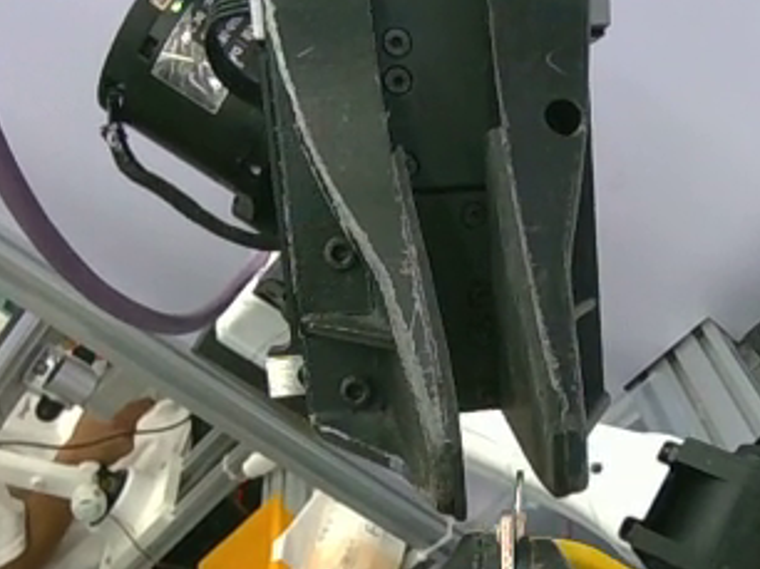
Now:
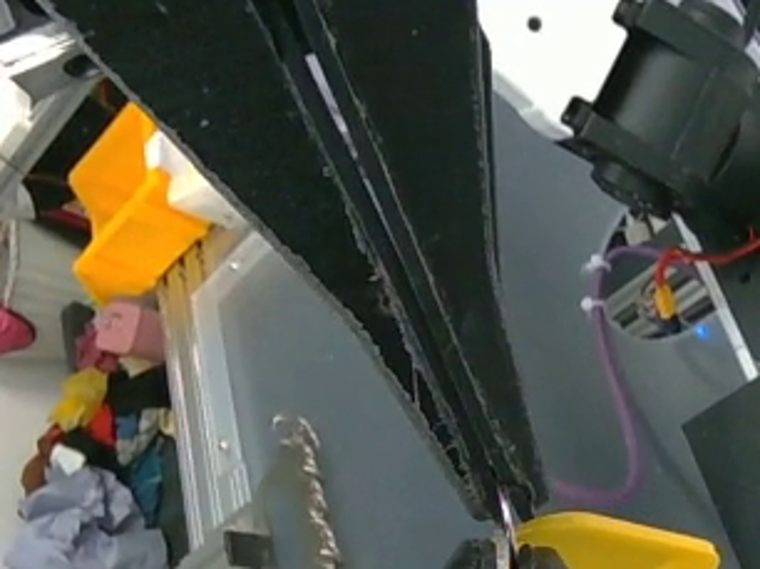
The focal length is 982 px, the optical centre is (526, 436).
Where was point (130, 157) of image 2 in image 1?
[257, 551]
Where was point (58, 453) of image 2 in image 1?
out of view
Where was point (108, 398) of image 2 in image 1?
out of view
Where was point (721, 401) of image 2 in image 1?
out of view
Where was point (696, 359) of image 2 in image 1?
out of view
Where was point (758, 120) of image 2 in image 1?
out of view
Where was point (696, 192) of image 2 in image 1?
out of view
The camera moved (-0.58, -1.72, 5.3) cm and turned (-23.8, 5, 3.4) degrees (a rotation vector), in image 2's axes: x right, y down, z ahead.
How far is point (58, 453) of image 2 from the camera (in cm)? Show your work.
In image 1: out of view, so can't triangulate
Estimated depth ≈ 232.1 cm
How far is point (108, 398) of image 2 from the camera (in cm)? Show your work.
In image 1: out of view, so can't triangulate
Estimated depth ≈ 245.9 cm
